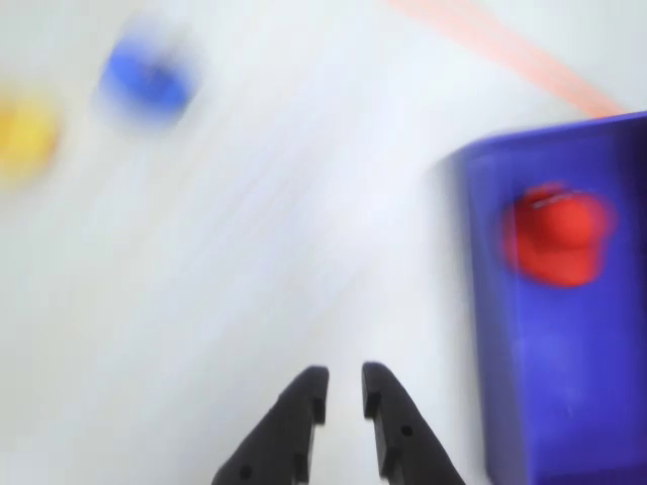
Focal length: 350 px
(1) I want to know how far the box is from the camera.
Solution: In this image, the depth of the box is roughly 22.2 cm.
